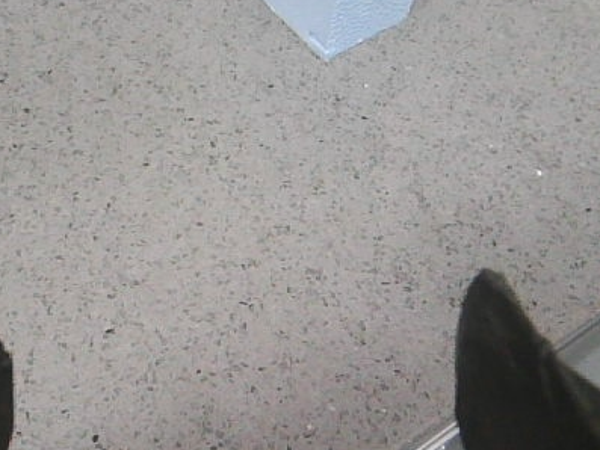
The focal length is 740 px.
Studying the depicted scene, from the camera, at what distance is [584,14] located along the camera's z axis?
421 mm

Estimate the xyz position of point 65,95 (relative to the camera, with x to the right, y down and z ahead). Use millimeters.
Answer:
(-113, -62, 351)

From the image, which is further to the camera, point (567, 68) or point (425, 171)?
point (567, 68)

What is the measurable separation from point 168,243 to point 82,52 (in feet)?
0.390

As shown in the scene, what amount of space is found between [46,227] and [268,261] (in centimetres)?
9.7

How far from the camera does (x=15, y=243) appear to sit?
308 mm

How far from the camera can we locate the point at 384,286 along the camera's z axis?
0.320 m

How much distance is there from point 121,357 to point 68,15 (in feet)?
0.622

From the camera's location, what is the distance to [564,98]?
0.387 metres

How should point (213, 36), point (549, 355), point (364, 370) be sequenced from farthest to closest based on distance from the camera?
point (213, 36) > point (364, 370) > point (549, 355)

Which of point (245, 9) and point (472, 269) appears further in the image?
point (245, 9)

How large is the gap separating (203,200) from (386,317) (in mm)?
95

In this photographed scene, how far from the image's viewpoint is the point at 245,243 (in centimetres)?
32.2

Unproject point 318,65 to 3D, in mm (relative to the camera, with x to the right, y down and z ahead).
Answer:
(9, -82, 378)

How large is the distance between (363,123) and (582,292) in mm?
124

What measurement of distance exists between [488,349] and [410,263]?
22.5 centimetres

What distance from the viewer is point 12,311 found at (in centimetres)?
29.3

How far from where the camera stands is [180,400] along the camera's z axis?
28.4cm

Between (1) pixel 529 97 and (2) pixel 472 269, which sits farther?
(1) pixel 529 97

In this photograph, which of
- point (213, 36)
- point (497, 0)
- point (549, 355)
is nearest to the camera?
point (549, 355)

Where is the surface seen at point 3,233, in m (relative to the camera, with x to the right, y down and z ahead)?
(-0.126, 0.004, 0.310)

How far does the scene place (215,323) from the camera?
301mm

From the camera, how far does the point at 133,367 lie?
0.288 meters
